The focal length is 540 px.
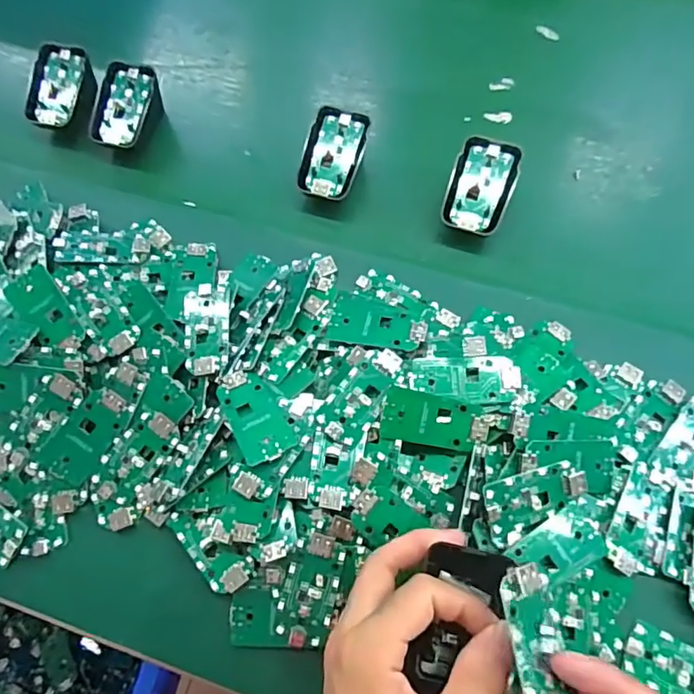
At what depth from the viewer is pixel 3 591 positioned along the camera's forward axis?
0.32 metres

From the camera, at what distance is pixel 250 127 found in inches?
18.51

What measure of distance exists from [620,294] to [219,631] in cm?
35.8

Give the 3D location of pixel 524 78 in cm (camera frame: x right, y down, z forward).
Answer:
(15.3, -23.1, 48.7)

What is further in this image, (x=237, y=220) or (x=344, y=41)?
(x=344, y=41)

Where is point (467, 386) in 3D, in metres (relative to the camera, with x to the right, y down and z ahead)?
(0.073, 0.024, 0.331)

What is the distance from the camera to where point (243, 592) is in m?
0.31

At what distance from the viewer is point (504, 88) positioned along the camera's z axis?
1.586 ft

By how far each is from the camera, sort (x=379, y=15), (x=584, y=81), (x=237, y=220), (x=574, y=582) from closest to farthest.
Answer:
(x=574, y=582) → (x=237, y=220) → (x=584, y=81) → (x=379, y=15)

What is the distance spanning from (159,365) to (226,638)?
0.567 feet

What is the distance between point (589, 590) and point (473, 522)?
2.91 inches

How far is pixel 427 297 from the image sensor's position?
1.267 ft

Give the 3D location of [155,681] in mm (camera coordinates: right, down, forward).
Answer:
(-189, 329, 508)

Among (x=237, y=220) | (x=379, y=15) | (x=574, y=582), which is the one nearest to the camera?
(x=574, y=582)

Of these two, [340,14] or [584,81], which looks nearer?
[584,81]

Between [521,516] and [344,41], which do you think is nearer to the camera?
[521,516]

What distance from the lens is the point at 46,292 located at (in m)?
0.35

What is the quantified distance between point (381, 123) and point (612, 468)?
0.33 m

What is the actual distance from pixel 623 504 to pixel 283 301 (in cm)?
24.7

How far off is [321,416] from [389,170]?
0.756 feet

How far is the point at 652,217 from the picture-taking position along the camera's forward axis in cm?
43.5

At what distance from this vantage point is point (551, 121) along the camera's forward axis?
1.530 feet

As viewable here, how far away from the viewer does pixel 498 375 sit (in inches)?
13.05
